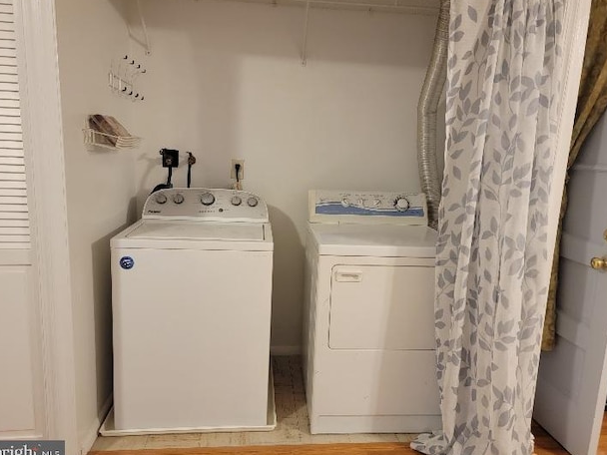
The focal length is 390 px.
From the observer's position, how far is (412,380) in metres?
1.78

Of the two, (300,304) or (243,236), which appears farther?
(300,304)

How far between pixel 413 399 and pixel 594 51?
169 centimetres

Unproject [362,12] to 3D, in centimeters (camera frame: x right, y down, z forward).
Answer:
(34, -124, 227)

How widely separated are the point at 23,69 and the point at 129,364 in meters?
1.20

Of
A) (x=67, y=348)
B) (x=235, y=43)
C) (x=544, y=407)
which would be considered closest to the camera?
(x=67, y=348)

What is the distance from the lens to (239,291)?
169 centimetres

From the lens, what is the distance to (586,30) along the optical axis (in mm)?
1423

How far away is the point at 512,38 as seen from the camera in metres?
1.37

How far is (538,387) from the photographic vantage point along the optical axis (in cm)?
193

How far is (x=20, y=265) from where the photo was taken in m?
1.44

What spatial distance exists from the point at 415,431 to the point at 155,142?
2.05 m

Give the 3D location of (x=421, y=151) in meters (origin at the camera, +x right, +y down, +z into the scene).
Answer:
(0.65, -0.42, 2.18)

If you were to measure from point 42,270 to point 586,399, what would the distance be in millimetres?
2190

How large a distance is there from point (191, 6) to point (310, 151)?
40.5 inches

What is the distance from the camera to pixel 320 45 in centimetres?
228

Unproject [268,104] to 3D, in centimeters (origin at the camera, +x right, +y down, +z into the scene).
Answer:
(-21, -72, 230)

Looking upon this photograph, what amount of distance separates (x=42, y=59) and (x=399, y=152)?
6.02ft

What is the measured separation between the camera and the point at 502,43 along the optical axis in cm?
139

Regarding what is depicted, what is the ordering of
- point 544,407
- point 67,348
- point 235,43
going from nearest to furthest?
point 67,348 < point 544,407 < point 235,43

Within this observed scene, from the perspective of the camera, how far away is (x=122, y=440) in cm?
173

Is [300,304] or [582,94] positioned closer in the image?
[582,94]
